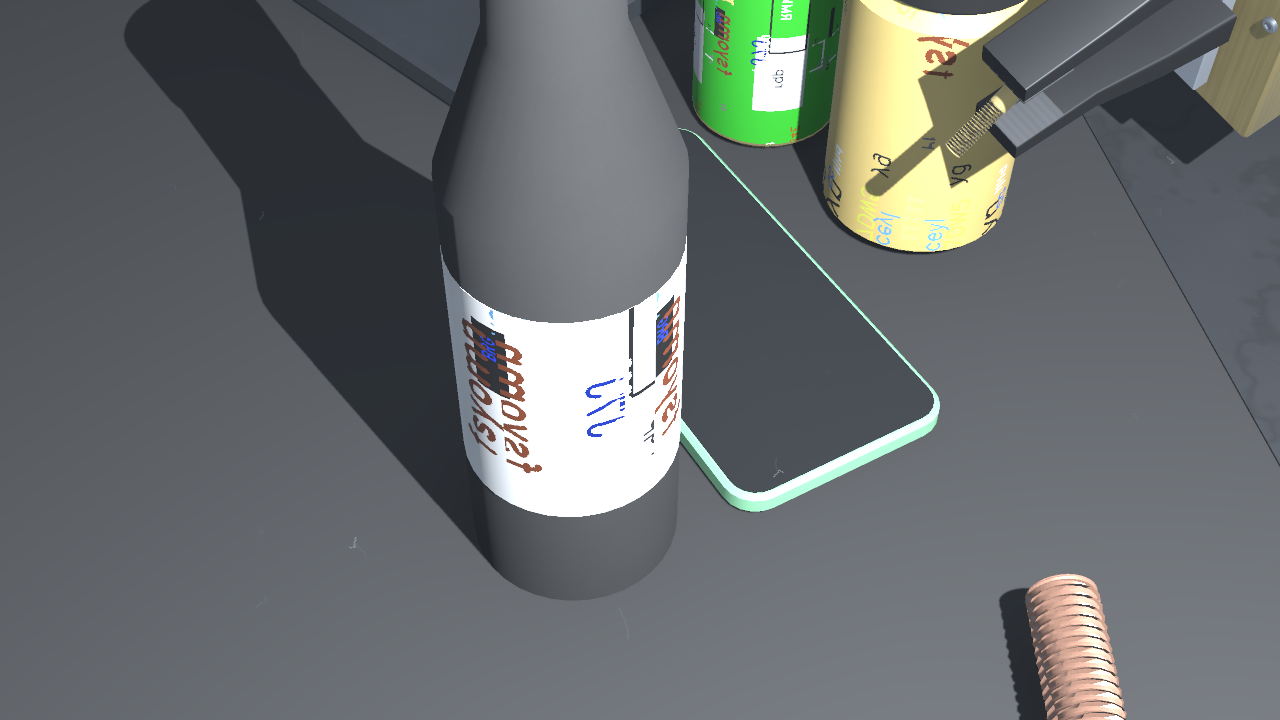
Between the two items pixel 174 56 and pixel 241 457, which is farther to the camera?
pixel 174 56

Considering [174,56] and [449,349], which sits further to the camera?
[174,56]

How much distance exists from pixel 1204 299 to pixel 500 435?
0.260 m

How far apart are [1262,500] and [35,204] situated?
1.373ft

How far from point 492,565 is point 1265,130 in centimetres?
33.5

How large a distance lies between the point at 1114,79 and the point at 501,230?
0.206 meters

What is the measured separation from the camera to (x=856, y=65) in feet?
1.679

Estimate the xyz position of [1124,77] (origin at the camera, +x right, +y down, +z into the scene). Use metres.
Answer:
(0.139, -0.081, 0.469)

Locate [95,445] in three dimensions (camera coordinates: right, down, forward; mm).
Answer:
(-167, 26, 500)

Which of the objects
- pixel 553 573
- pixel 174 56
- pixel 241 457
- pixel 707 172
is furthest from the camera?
pixel 174 56

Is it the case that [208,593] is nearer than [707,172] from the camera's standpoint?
Yes

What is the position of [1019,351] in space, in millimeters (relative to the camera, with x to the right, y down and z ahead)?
(123, -3, 527)

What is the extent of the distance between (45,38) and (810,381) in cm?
33.9

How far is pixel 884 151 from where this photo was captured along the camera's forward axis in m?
0.523

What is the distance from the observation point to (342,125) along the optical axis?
1.972ft

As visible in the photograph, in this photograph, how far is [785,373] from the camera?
20.06 inches

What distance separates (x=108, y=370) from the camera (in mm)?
520

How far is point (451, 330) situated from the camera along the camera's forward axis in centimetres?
41.0

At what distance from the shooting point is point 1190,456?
0.498m

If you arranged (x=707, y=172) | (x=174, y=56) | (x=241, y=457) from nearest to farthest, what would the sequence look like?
1. (x=241, y=457)
2. (x=707, y=172)
3. (x=174, y=56)

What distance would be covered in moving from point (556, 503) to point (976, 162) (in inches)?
7.47

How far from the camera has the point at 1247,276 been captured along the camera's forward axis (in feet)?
1.802

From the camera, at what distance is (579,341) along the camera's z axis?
382mm
